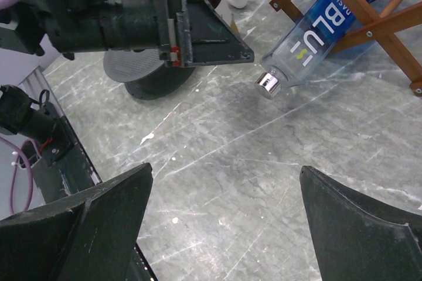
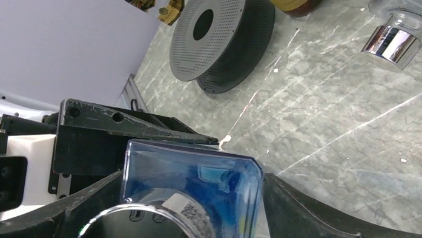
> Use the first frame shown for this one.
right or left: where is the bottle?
right
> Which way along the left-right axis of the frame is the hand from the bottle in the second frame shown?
left
